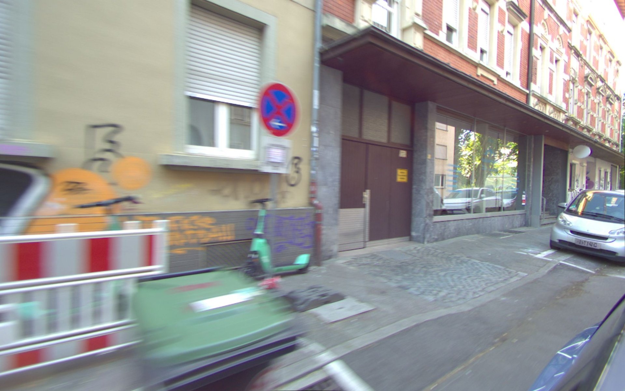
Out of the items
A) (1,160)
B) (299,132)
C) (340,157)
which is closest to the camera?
(1,160)

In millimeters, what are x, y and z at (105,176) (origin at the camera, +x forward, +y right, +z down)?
(3752, -2349, -175)

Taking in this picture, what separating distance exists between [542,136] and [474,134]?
3.92 metres

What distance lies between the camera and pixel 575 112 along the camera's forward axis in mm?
15766

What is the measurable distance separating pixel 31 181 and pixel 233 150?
2437 mm

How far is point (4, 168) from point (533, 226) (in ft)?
46.7

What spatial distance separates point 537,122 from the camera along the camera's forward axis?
34.1 ft

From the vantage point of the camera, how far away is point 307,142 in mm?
5581

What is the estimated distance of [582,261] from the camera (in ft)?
22.4

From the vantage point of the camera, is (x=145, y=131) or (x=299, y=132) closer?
(x=145, y=131)

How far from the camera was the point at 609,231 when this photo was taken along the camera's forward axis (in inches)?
278

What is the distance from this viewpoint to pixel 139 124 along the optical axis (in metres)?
3.94

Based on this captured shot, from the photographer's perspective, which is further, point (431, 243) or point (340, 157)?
point (431, 243)

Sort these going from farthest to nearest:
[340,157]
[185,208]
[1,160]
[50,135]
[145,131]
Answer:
[340,157] > [185,208] > [145,131] > [50,135] > [1,160]

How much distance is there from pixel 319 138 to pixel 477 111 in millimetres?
5840

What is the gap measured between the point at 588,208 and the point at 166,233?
29.9 feet

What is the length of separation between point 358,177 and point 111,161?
15.0ft

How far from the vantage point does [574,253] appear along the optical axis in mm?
7394

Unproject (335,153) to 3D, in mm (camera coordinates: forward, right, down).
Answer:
(5945, 501, -674)

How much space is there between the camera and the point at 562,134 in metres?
12.5

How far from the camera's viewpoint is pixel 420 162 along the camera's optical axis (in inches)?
315

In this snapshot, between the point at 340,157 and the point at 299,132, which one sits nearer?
the point at 299,132

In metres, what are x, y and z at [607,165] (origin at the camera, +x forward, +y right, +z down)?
(20.75, 19.22, -1.66)
